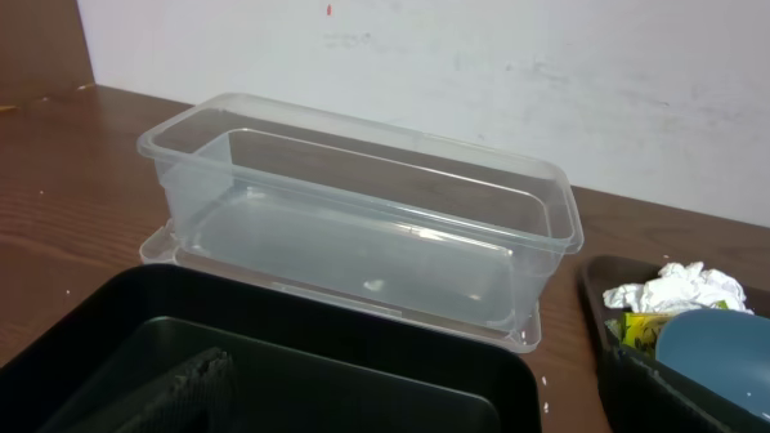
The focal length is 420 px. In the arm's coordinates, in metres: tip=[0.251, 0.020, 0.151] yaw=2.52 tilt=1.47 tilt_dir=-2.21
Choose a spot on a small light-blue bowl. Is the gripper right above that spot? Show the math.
Small light-blue bowl: pixel (737, 351)
Spot straight below the gripper: below the picture
Error right in the picture ≈ 0.280 m
Error up in the picture ≈ 0.159 m
Picture right, in the arm's axes = (cos(yaw), sin(yaw)) = (cos(2.52), sin(2.52)) = (-0.813, 0.582)
Picture up, in the arm's axes = (-sin(yaw), cos(yaw)) = (-0.582, -0.813)
Move = error right × picture right + error up × picture up = 0.280 × (-0.813, 0.582) + 0.159 × (-0.582, -0.813) = (-0.320, 0.034) m
Target = tip + move = (0.251, 0.020) + (-0.320, 0.034) = (-0.069, 0.054) m
Distance to move = √((-0.320)² + 0.034²) = 0.322 m
Lined up (within 0.02 m)? 0.322 ≥ 0.02, so no
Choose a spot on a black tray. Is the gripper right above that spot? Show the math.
Black tray: pixel (358, 382)
Spot straight below the gripper: below the picture
Error right in the picture ≈ -0.005 m
Error up in the picture ≈ 0.116 m
Picture right, in the arm's axes = (cos(yaw), sin(yaw)) = (cos(2.52), sin(2.52)) = (-0.813, 0.582)
Picture up, in the arm's axes = (-sin(yaw), cos(yaw)) = (-0.582, -0.813)
Move = error right × picture right + error up × picture up = -0.005 × (-0.813, 0.582) + 0.116 × (-0.582, -0.813) = (-0.063, -0.097) m
Target = tip + move = (0.251, 0.020) + (-0.063, -0.097) = (0.188, -0.077) m
Distance to move = √((-0.063)² + (-0.097)²) = 0.116 m
Lined up (within 0.02 m)? 0.116 ≥ 0.02, so no
